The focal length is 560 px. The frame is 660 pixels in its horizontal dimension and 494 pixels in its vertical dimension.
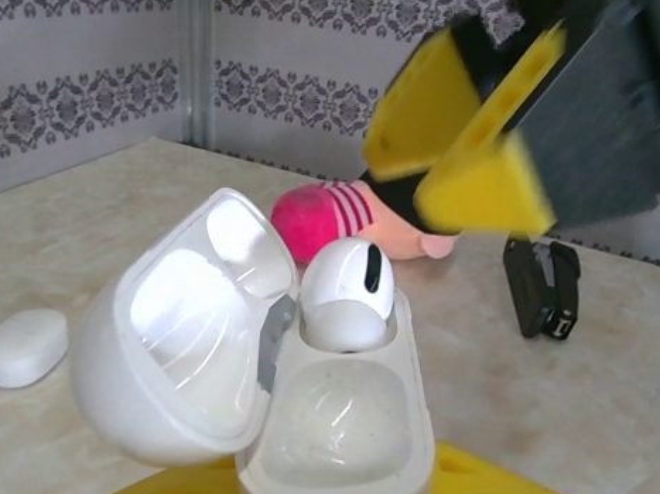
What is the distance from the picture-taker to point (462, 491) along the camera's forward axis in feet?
0.226

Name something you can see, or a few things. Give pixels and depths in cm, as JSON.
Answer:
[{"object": "lid", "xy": [183, 335], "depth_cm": 6.4}, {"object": "charging case", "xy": [338, 491], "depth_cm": 5.4}]

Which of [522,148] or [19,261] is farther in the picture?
[19,261]

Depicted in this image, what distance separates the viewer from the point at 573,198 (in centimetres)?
15.9

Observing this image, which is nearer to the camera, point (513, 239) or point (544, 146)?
point (544, 146)

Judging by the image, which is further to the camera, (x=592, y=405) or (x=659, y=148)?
(x=592, y=405)

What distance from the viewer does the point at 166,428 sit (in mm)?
51

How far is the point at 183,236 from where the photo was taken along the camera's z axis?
7.5 centimetres

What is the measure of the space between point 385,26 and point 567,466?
0.555m

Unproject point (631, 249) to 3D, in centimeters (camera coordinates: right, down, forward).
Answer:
(37.0, 0.3, 67.6)

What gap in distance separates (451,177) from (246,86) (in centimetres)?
69.6

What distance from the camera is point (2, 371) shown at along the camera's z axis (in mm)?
332

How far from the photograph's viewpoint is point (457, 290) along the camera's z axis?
50.4cm

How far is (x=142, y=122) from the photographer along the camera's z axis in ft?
2.511

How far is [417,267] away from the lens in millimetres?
533

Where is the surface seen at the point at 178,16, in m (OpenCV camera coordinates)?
(-0.208, -0.318, 0.777)

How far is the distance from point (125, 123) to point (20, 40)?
179 mm

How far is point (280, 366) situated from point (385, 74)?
69.3 centimetres
